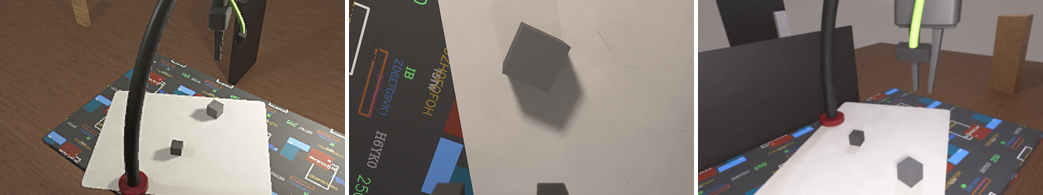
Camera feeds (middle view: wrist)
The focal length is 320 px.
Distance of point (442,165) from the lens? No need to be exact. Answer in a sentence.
Seen from the camera, point (442,165) lies at a depth of 34 cm.
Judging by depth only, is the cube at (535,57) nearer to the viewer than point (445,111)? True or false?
True.
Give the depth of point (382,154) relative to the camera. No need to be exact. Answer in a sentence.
Point (382,154) has a depth from the camera of 34 cm.
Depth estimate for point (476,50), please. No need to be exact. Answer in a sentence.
The z-distance from the camera to point (476,50) is 31 cm.
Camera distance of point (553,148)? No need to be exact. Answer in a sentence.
The depth of point (553,148) is 34 cm.
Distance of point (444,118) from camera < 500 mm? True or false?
True.
